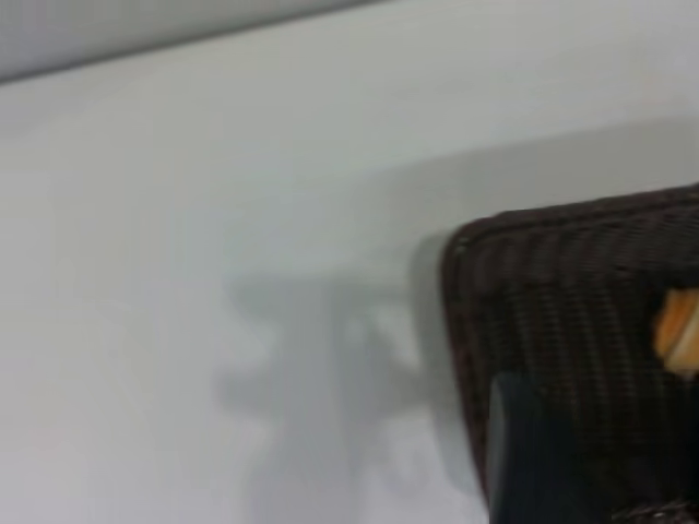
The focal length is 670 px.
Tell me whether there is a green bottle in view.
No, there is no green bottle in view.
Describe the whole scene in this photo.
A dark brown woven basket sits on a plain white surface, partly cut off at the right edge of the photo. A piece of something orange-brown and pale, possibly bread, is inside it, and a dark, blurry shape that may be part of the gripper rises from the bottom edge. Soft grey shadows fall across the white surface.
Estimate, in the real 3D scene, the distance from pixel (488, 240) to pixel (357, 297).
roughly 13cm
Along the viewing direction, how far away is pixel (486, 388)?
Maybe 42cm.
How far apart are pixel (268, 133) and the basket at (579, 307) in real space, point to point?
Somewhere around 27cm.
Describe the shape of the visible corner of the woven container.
The visible corner is rounded.
